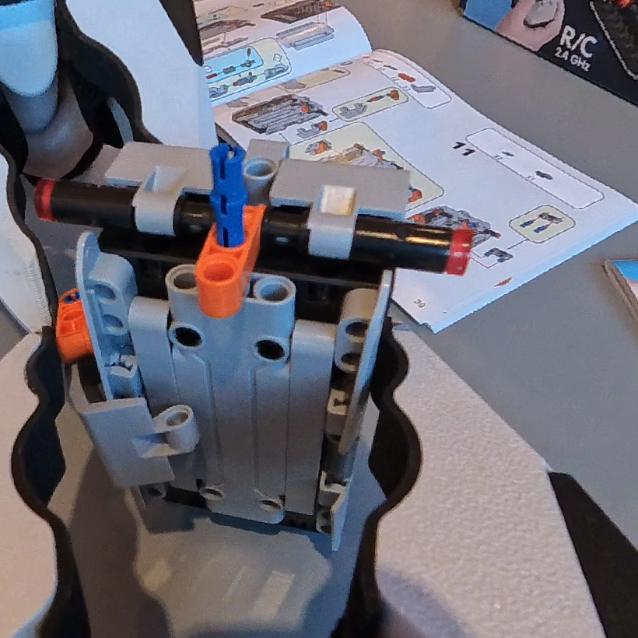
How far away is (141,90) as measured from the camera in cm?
16.8

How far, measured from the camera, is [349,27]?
39.7 cm

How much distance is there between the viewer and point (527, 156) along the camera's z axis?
332mm

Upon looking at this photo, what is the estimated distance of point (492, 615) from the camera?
0.07 m
